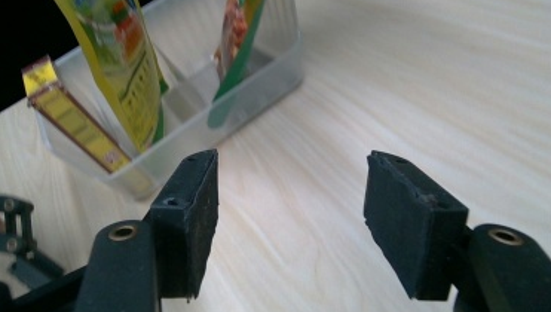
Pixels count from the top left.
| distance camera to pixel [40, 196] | 33.5 cm |
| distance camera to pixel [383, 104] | 29.5 cm |
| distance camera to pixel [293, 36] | 31.8 cm |
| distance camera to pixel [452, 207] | 7.2 cm |
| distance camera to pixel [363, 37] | 35.8 cm |
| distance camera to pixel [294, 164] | 28.0 cm |
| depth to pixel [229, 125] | 30.5 cm |
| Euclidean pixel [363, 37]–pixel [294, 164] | 17.7 cm |
